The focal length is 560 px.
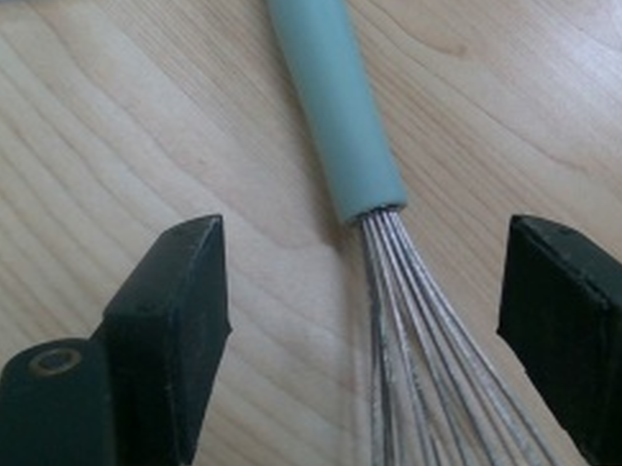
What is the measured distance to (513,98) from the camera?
0.702 feet

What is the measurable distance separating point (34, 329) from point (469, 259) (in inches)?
5.43

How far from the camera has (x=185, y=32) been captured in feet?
0.631

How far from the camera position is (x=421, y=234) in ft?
0.625

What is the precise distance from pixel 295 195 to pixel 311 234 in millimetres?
14

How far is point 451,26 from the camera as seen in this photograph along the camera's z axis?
0.216 m

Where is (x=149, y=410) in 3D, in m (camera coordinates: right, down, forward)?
(-0.021, 0.024, 0.074)

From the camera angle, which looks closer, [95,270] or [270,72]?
[95,270]

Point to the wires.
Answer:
[421, 369]

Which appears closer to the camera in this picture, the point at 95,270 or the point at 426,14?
the point at 95,270

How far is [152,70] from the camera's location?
18.6cm

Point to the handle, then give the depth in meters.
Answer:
(331, 88), 0.174 meters

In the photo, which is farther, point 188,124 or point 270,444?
point 188,124

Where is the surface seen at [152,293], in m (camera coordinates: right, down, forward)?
(-0.022, 0.008, 0.077)

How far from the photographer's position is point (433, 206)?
0.194 meters

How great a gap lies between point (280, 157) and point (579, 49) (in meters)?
0.138

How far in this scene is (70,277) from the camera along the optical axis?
6.45 inches

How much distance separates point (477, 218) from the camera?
0.197m

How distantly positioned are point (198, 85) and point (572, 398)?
15.1 centimetres
